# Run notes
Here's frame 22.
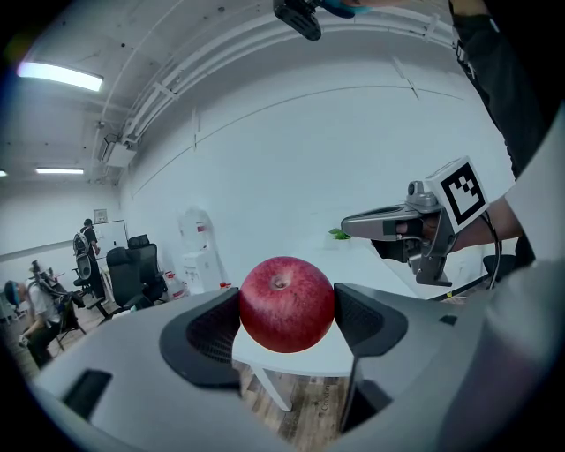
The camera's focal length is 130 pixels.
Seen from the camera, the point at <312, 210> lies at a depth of one hundred six centimetres.
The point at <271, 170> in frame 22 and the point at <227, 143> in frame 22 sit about sixty-two centimetres from each other.
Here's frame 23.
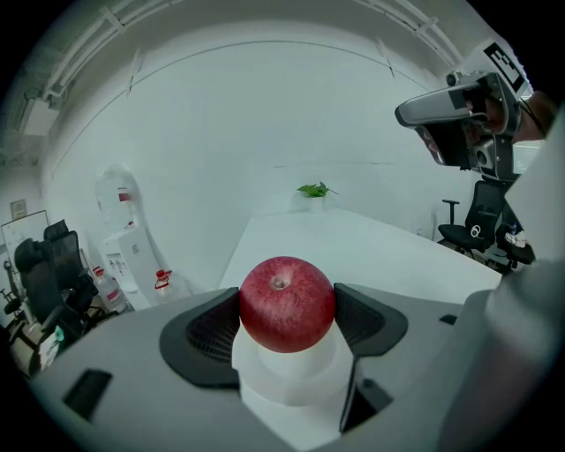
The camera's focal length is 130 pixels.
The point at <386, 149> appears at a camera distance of eighty-five centimetres.
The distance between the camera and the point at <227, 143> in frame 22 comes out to one hundred twenty-one centimetres.
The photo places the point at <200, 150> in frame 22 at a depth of one hundred thirty-one centimetres.
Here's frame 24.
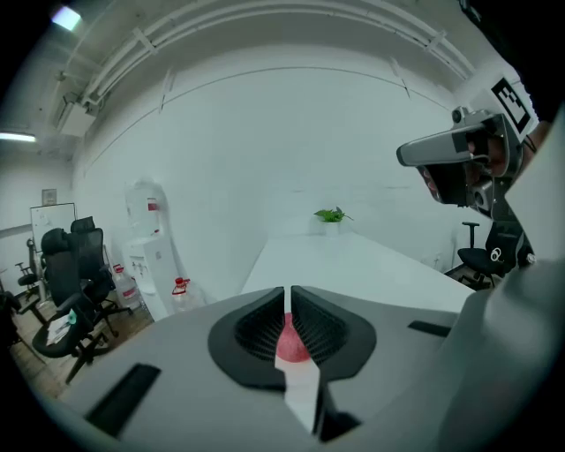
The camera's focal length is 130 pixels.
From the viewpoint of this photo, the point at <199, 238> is ninety-six centimetres away.
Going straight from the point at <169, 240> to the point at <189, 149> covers seventy-nine centimetres.
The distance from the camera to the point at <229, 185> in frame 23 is eighty-one centimetres.
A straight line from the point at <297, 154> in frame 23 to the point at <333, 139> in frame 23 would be twenty-nine centimetres long.
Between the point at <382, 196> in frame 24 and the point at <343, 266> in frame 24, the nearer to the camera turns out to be the point at <343, 266> in frame 24.
